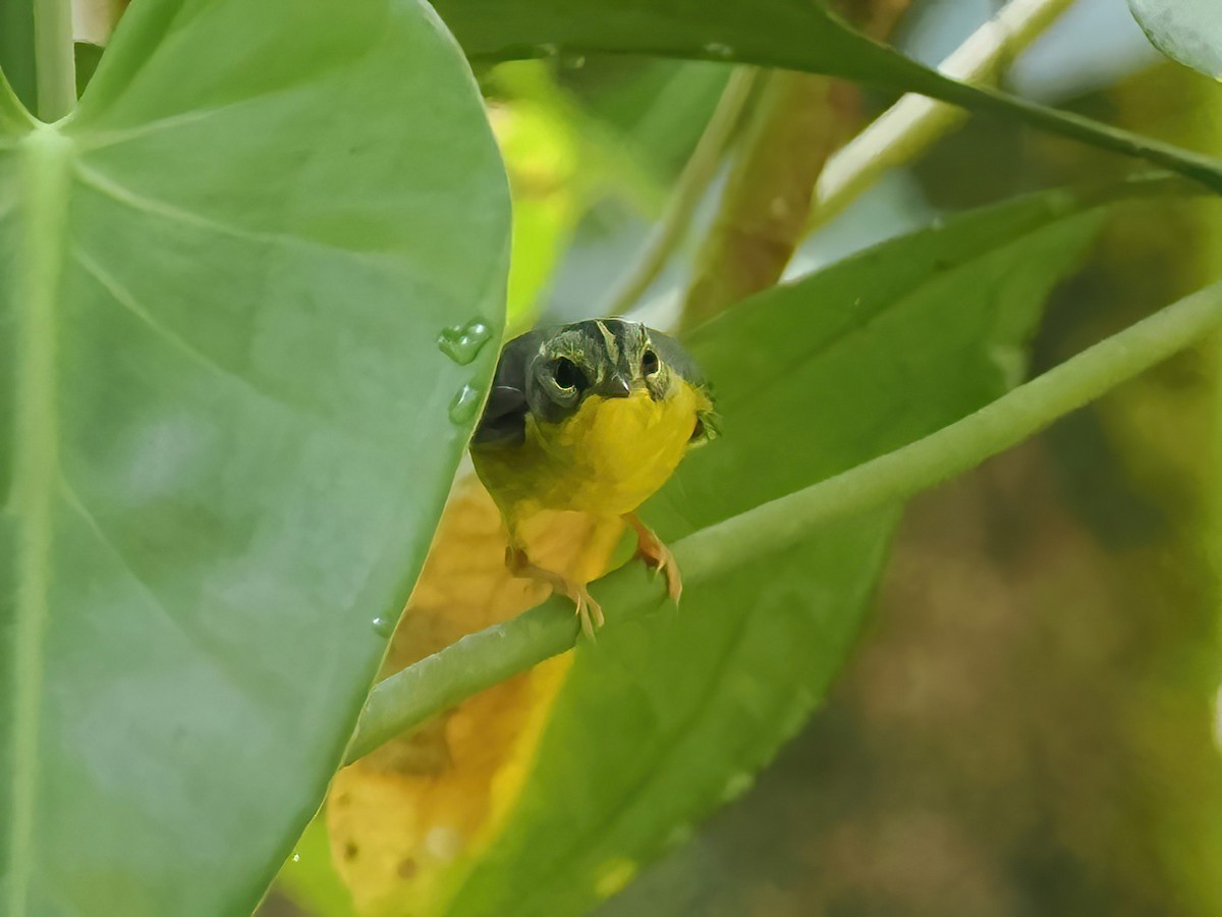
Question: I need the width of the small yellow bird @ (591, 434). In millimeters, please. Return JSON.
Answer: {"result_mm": 48}

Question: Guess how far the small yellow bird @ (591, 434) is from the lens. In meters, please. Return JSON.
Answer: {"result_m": 0.242}

